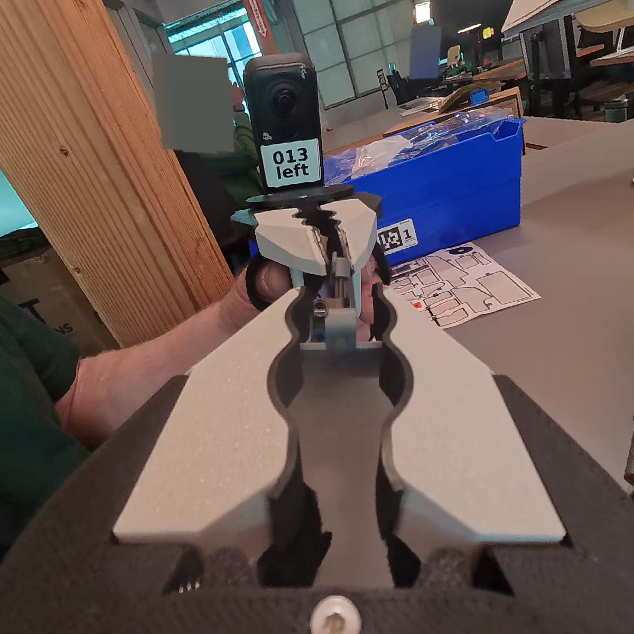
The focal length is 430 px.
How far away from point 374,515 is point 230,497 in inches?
6.35

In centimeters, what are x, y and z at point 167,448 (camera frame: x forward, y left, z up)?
(7.7, 2.6, -2.4)

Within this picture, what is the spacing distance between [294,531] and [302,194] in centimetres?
20.4

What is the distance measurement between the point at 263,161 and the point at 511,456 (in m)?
0.267

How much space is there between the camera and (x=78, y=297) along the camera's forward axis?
8.722 feet

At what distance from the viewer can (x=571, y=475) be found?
0.225ft

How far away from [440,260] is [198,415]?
0.387 metres

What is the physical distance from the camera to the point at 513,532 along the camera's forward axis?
2.39 inches

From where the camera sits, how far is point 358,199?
0.265 meters

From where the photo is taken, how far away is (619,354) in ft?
0.785

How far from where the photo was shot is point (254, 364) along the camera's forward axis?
0.097m

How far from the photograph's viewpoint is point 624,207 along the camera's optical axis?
1.301ft

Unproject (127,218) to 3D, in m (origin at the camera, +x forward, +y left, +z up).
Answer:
(0.624, 0.265, 0.137)

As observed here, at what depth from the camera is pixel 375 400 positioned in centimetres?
28.2

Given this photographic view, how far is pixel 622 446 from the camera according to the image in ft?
0.623

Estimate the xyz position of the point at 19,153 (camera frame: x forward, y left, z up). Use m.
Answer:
(0.589, 0.386, 0.213)
